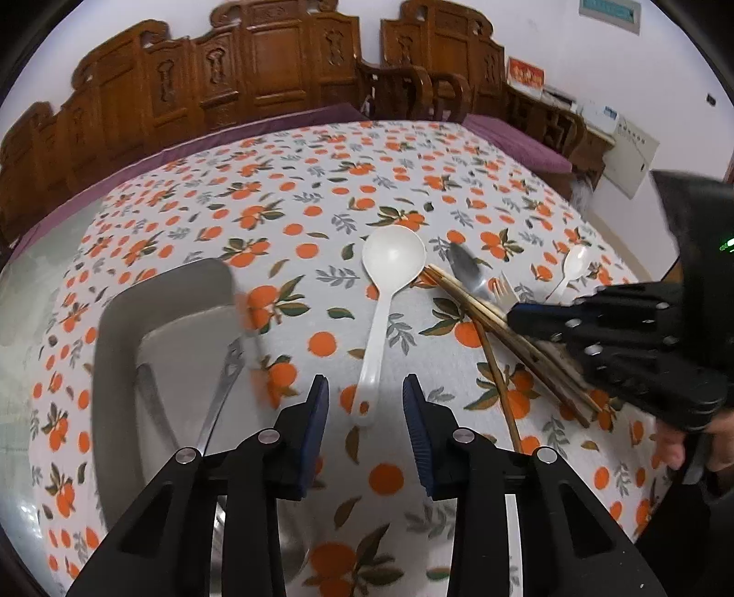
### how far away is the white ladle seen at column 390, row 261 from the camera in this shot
Approximately 24.3 centimeters.

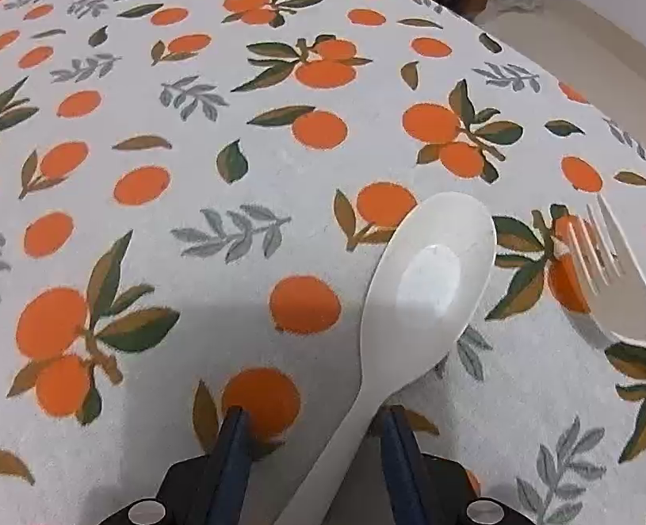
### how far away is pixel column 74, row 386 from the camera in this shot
Approximately 12.9 centimeters.

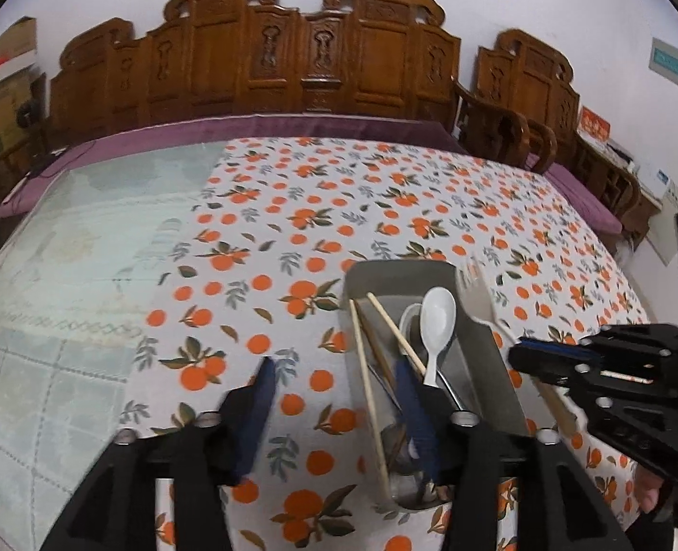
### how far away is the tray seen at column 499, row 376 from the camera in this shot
Approximately 21.0 centimeters.

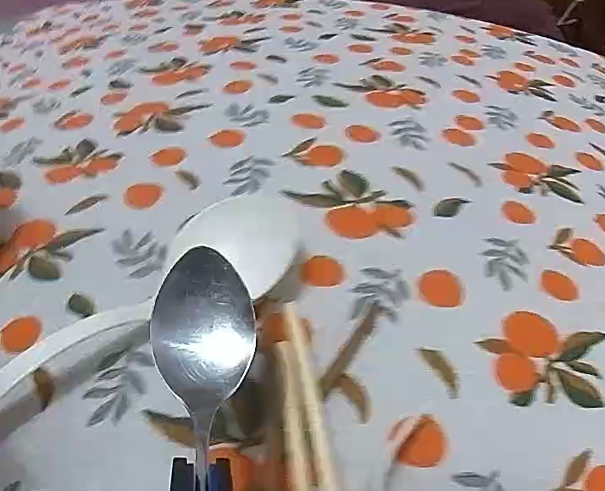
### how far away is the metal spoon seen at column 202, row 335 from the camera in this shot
Approximately 14.1 centimeters.

